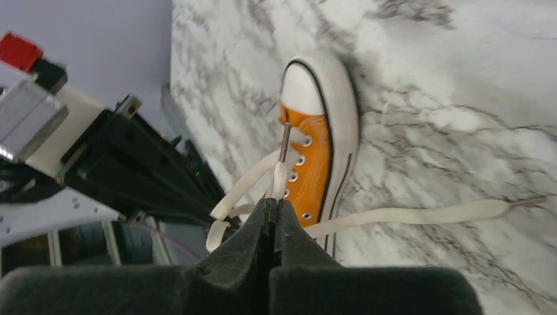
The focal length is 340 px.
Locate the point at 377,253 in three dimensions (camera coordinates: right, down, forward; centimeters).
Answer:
(8.5, 8.3, 28.5)

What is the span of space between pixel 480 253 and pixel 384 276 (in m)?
0.215

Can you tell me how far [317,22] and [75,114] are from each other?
0.207m

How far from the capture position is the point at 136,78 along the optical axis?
2.504ft

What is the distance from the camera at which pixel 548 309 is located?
177mm

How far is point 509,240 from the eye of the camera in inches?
7.46

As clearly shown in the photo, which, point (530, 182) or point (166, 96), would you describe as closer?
point (530, 182)

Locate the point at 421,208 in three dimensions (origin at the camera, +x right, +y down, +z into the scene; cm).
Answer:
(10.4, 3.7, 23.8)

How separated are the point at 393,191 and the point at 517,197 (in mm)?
89

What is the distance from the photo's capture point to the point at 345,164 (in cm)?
28.0

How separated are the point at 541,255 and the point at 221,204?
0.690 feet

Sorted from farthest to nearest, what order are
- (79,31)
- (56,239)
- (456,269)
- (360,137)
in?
(56,239), (79,31), (360,137), (456,269)

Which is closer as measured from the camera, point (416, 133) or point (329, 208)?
point (416, 133)

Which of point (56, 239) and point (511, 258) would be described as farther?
point (56, 239)

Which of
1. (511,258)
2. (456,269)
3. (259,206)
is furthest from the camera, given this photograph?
(456,269)

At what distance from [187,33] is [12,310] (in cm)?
62.5

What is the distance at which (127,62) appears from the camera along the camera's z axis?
0.729 meters

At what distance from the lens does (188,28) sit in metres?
0.587

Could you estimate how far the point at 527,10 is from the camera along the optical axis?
16.4cm

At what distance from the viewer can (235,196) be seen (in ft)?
0.879

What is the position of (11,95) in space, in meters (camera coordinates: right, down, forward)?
(-0.144, -0.033, 0.184)

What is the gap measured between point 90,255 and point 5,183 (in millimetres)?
2346

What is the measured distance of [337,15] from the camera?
27.8cm
